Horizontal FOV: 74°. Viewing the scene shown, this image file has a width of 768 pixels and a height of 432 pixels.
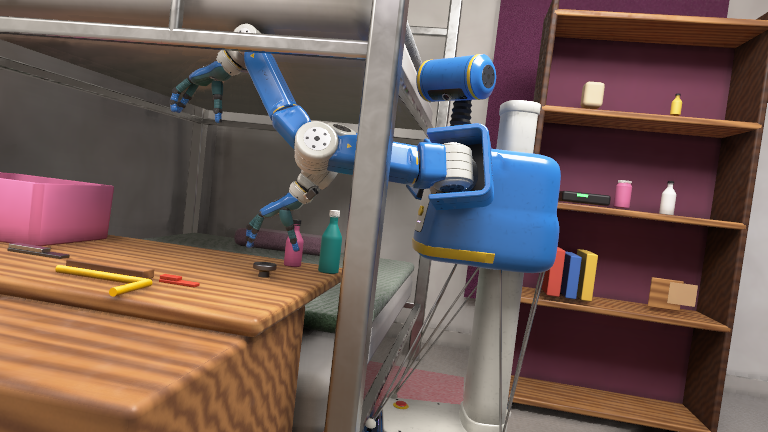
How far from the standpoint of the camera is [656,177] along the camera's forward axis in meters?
2.58

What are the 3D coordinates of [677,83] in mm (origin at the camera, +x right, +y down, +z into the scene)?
(1465, -661, 2548)

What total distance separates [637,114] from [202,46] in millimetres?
1923

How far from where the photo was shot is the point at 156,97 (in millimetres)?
2897

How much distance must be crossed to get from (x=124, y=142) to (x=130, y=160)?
0.356 feet

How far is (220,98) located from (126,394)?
84.2 centimetres

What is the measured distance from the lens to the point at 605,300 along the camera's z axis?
2569 mm

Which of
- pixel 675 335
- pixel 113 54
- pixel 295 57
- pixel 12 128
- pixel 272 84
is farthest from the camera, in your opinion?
pixel 675 335

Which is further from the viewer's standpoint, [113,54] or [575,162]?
[575,162]

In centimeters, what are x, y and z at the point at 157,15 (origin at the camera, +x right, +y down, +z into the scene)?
(-55.6, -49.2, 125.2)

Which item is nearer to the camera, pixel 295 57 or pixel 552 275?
pixel 295 57

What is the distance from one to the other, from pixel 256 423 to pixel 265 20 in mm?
884

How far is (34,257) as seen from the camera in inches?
45.13

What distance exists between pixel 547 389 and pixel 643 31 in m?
1.80

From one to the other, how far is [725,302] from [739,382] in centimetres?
115.6

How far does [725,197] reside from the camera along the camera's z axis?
2.41 metres

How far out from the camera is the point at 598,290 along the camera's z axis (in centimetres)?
264.2

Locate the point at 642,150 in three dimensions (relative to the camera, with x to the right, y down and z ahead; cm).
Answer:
(130.9, -33.2, 258.5)

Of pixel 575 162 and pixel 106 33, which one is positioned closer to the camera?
pixel 106 33

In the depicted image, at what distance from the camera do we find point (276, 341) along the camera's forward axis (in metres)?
1.01

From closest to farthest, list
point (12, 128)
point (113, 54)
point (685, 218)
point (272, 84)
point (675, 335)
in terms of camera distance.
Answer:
point (272, 84) → point (113, 54) → point (12, 128) → point (685, 218) → point (675, 335)

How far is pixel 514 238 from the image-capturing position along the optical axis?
4.215 feet

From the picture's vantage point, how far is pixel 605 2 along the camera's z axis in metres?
3.08
